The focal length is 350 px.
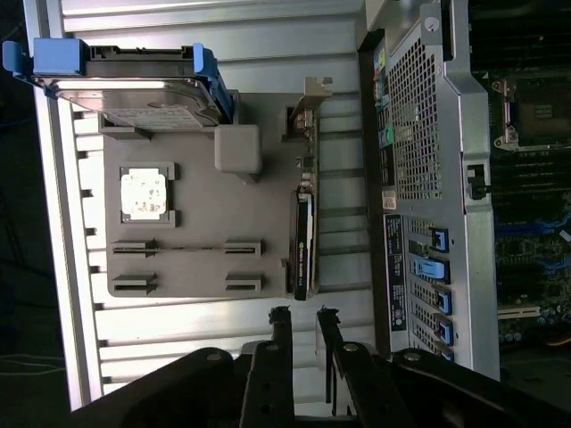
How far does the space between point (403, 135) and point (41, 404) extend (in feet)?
5.12

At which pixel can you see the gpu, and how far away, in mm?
(304, 246), 287 mm

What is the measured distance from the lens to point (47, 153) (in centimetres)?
35.9

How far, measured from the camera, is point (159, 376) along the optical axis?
3.49 inches

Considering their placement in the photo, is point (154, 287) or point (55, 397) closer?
point (154, 287)

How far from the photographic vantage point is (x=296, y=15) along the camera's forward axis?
1.162 ft

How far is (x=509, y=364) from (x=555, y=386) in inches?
1.53

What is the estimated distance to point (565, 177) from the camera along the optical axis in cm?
34.7

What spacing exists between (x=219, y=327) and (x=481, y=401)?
32.0 cm

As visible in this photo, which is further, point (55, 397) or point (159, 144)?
point (55, 397)

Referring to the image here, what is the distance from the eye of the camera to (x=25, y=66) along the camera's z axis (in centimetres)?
20.3

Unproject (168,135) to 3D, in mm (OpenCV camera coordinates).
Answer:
(-117, -83, 354)

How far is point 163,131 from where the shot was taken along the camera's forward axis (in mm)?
345

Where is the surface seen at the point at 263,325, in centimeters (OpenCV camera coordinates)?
(-2.2, 11.4, 37.1)

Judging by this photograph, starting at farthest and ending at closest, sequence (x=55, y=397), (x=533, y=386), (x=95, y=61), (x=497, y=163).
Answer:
(x=55, y=397), (x=497, y=163), (x=533, y=386), (x=95, y=61)

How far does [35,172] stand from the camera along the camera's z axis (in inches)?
46.00

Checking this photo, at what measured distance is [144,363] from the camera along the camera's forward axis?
1.229 feet

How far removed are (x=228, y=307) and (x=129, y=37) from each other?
296 mm

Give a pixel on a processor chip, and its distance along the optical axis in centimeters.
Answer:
(145, 192), 34.1 centimeters

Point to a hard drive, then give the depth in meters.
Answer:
(125, 86), 0.209 meters
